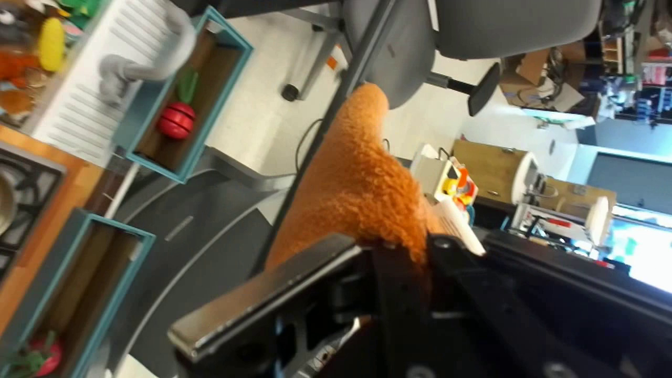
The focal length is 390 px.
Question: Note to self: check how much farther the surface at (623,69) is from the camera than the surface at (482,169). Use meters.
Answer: 0.54 m

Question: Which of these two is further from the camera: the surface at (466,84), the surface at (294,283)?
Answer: the surface at (466,84)

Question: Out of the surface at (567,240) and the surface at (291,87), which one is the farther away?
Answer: the surface at (567,240)

